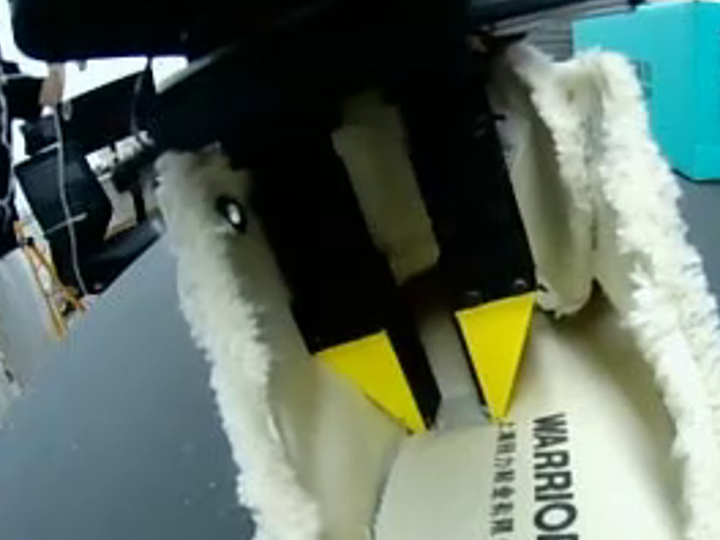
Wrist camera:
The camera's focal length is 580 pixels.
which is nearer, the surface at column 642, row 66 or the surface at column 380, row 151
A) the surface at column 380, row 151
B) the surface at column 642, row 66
A)
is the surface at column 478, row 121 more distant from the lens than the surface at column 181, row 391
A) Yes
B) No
B)
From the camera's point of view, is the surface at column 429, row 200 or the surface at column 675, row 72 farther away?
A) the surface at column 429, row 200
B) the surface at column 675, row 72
B)
